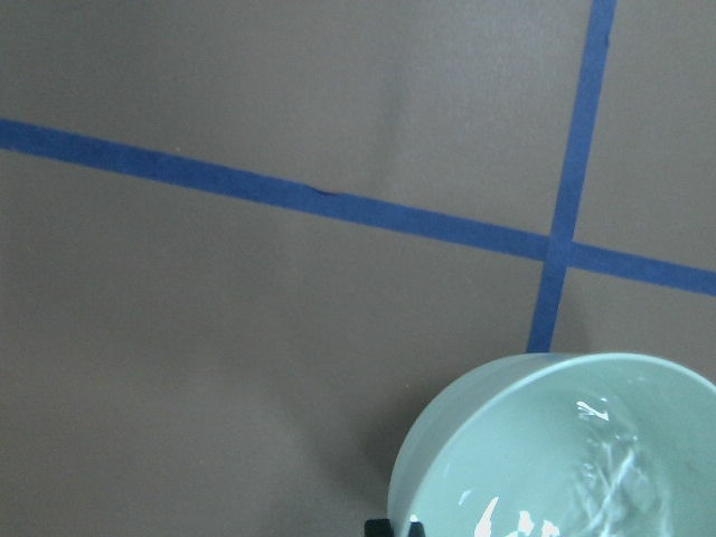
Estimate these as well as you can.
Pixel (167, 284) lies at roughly 18 centimetres from the camera.
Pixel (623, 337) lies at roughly 21 centimetres from the camera.
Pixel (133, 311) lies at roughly 18 centimetres from the camera.
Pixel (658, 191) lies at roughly 21 centimetres from the camera.
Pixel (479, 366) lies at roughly 20 centimetres from the camera.
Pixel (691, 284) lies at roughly 21 centimetres from the camera.
